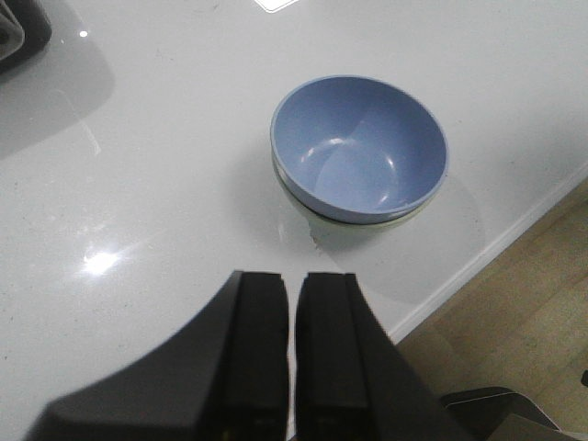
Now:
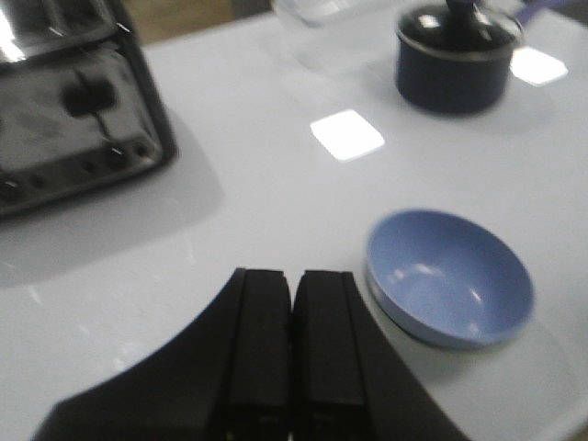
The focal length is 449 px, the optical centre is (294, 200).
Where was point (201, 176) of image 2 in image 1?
[82, 61]
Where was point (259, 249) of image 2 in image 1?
[163, 143]
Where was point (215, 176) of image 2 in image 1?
[99, 59]
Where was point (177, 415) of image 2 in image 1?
on the gripper
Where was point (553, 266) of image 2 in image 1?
[473, 123]
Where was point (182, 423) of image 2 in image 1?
on the gripper
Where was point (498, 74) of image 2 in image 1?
out of view
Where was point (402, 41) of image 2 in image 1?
out of view
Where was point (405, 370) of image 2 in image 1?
on the gripper
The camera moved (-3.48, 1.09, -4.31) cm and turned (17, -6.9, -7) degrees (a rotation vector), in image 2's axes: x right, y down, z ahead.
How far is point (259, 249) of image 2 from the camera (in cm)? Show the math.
Match in image 1: (163, 143)
Lens distortion: small
Corrected for the turn = (163, 143) rotated by (-17, 6.9, 7) degrees = (220, 265)
Shift in x = 220 − 259 = -39 px
Pixels from centre = 220 − 294 = -74 px
Depth = (focal length × move right − pixels from centre × move ahead) ÷ shift = (449 × (-3.48) − (-74) × (-4.31)) ÷ (-39) = (-1562.52 − 318.94) ÷ (-39) = -1881.46 ÷ (-39) = 48.2 cm
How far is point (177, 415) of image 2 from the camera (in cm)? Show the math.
Match in image 1: it moves with the camera, so can't triangulate
Depth by eye ≈ 6.2 cm
